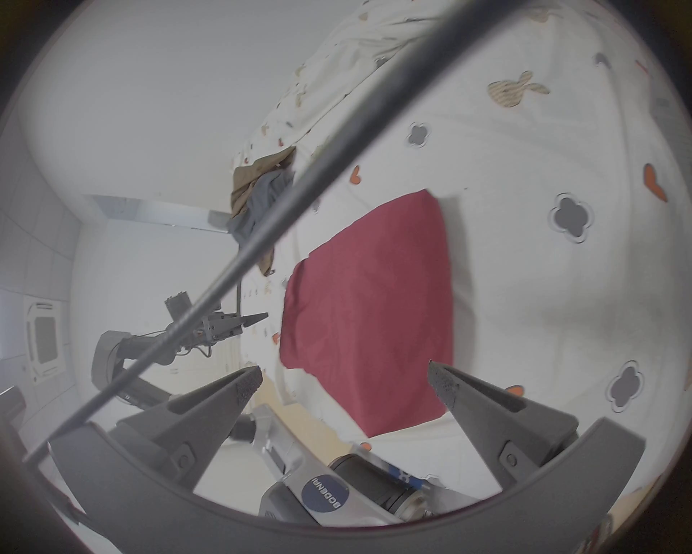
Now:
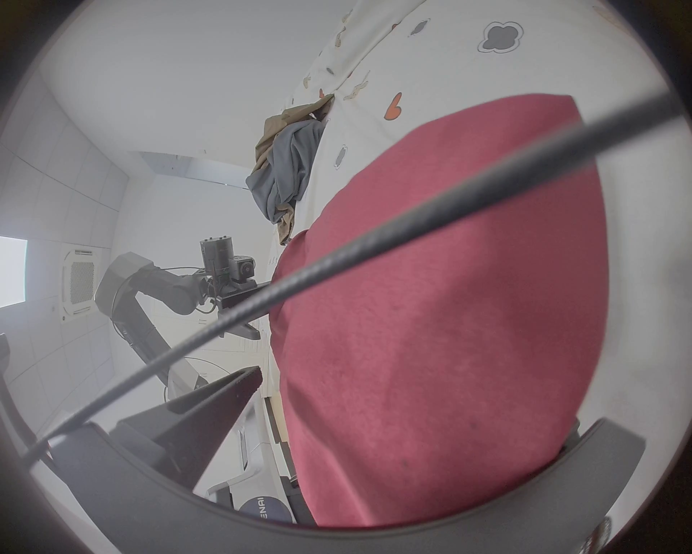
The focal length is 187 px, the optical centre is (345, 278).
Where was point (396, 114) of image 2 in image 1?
[358, 181]
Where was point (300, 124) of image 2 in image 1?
[272, 174]
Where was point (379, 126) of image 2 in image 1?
[348, 189]
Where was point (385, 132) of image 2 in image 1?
[353, 194]
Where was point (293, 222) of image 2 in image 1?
[273, 257]
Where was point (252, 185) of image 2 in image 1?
[234, 227]
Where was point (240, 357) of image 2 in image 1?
hidden
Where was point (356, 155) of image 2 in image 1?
[333, 206]
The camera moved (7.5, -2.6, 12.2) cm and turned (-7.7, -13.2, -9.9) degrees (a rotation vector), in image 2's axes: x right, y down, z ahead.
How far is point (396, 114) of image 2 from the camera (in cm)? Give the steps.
Same point in image 1: (358, 181)
Lens distortion: too large to triangulate
Estimated depth ≈ 16.3 cm
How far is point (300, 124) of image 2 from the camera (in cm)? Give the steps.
Same point in image 1: (272, 174)
Lens distortion: too large to triangulate
Estimated depth ≈ 41.0 cm
